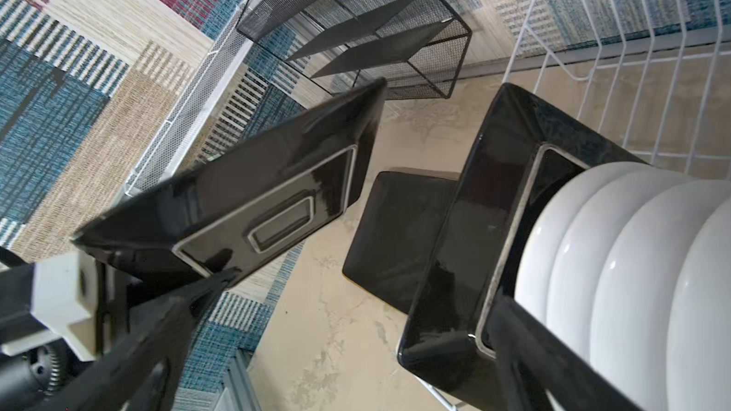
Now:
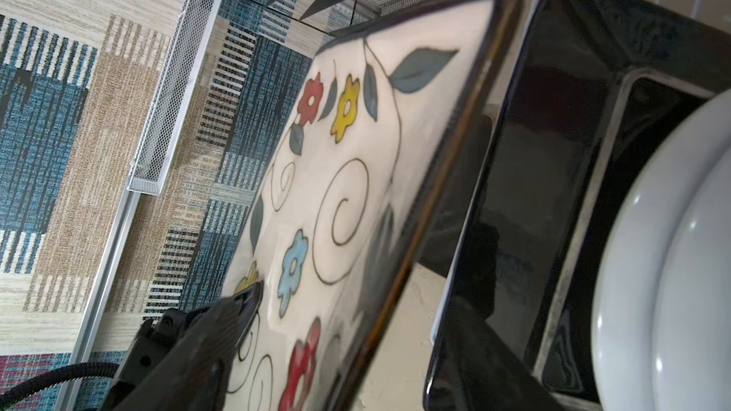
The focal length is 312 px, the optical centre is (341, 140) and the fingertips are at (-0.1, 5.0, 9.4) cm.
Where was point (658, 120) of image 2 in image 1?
[559, 177]
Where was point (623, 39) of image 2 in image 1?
[543, 126]
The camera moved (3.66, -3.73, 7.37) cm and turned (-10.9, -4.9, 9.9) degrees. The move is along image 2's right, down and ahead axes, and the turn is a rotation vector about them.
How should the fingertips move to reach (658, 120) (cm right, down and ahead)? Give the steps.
Match in image 1: (559, 177)
Lens distortion: small
With the camera's turn undone = (559, 177) rotated by (10.9, 4.9, -9.9) degrees = (601, 75)
Shift in x = 601 − 658 = -57 px
Pixels from centre = 601 − 341 = 260 px
Depth = (focal length × move right − pixels from centre × move ahead) ÷ shift = (312 × 3.66 − 260 × 7.37) ÷ (-57) = (1141.92 − 1916.2) ÷ (-57) = -774.28 ÷ (-57) = 13.6 cm
Right of the camera = (x − centre x) × depth ÷ focal length = (658 − 341) × 13.6 ÷ 312 = 13.8 cm
Down from the camera = (y − centre y) × depth ÷ focal length = (120 − 140) × 13.6 ÷ 312 = -0.9 cm
Offset = (right, down, depth) − fingertips = (13.8, -0.9, 13.6) − (-0.1, 5.0, 9.4) = (13.9, -5.9, 4.2) cm
Would closing now pinch that exact spot? no
